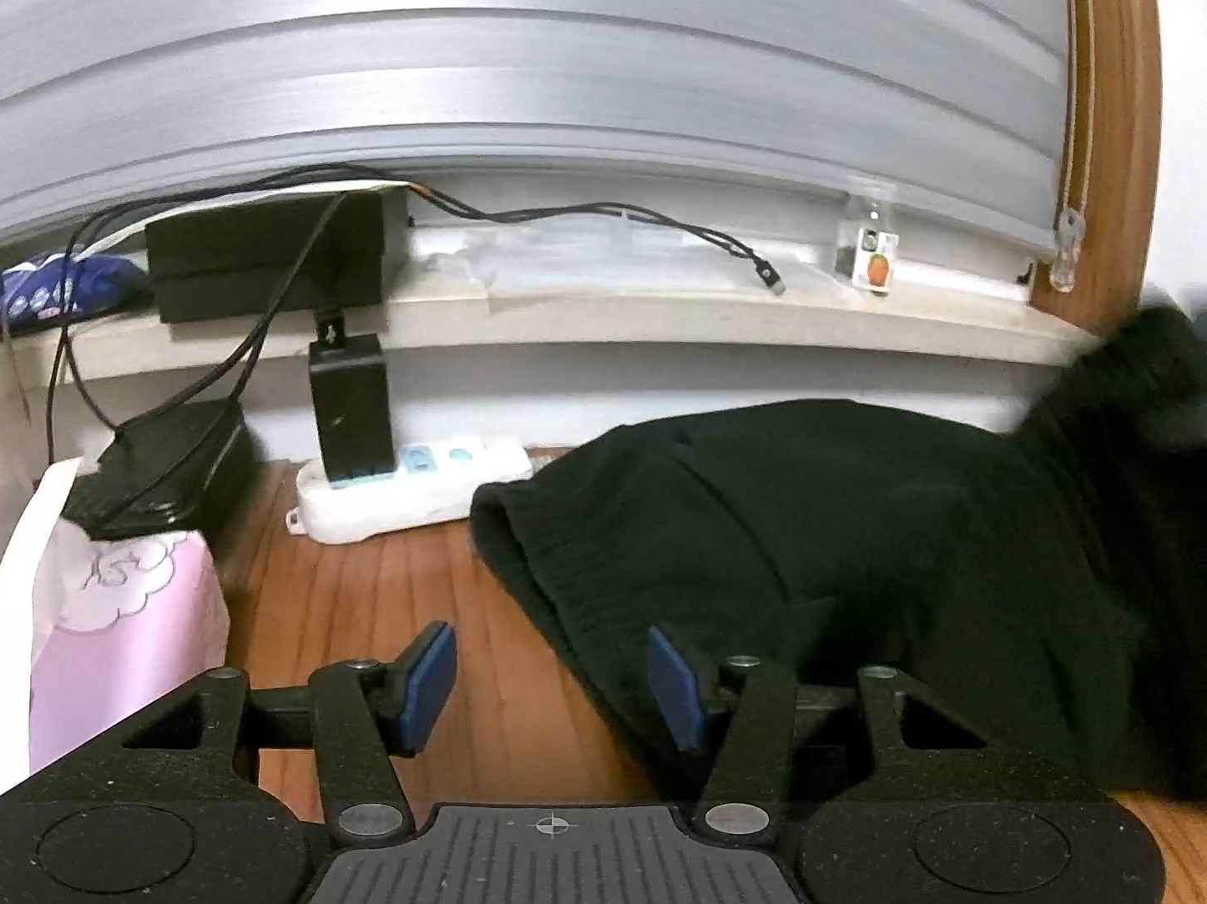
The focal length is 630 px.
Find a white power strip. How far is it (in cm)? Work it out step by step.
Location: (435, 480)
Edges: (294, 508), (531, 468)
Size in the image = sqrt((531 - 294)**2 + (508 - 468)**2) = 240 px
Real size ~ 12.9 cm
Depth = focal length * real size / size in the image = 630 * 12.9 / 240 = 33.9 cm
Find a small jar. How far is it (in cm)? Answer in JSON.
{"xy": [866, 239], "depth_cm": 39.9}
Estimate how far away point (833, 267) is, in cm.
44.3
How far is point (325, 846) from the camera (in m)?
0.054
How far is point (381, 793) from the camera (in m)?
0.063
